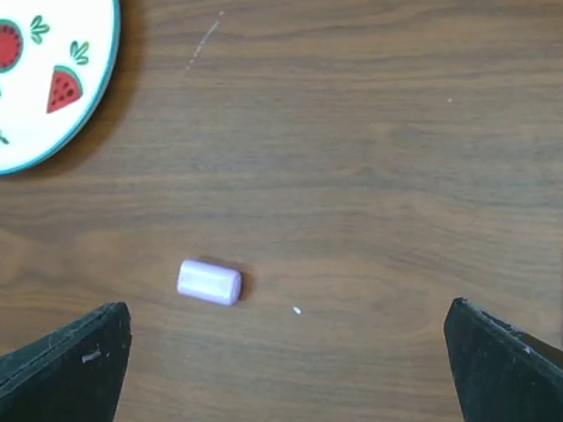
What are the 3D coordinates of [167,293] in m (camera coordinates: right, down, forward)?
(-0.078, 0.057, 0.380)

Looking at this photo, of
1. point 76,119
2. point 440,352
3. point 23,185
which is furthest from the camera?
point 23,185

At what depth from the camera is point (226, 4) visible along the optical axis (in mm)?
382

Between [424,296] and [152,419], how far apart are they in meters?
0.206

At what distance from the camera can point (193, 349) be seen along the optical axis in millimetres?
372

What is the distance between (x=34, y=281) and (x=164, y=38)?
202mm

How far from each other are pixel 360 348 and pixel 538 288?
0.111 m

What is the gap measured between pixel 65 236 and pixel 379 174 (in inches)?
9.13

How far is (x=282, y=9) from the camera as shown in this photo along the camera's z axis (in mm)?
370

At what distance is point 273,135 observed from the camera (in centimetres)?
36.6

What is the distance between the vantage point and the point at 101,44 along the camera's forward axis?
0.394 m

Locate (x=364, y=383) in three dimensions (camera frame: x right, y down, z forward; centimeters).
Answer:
(5.2, 10.8, 33.7)

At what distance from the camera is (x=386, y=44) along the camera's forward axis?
34.9 cm

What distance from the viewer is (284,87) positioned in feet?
1.202

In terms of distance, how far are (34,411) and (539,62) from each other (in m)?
0.323

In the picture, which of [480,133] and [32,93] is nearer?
[480,133]

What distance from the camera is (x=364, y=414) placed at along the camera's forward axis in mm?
336

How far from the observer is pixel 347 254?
346mm

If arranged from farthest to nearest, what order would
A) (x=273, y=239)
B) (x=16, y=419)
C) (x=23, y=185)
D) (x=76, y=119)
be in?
(x=23, y=185), (x=76, y=119), (x=273, y=239), (x=16, y=419)

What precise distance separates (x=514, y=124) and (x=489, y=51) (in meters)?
0.046

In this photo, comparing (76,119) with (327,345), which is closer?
(327,345)

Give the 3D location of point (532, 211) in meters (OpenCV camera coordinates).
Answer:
(0.146, 0.000, 0.317)

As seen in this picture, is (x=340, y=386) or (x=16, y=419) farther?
(x=340, y=386)
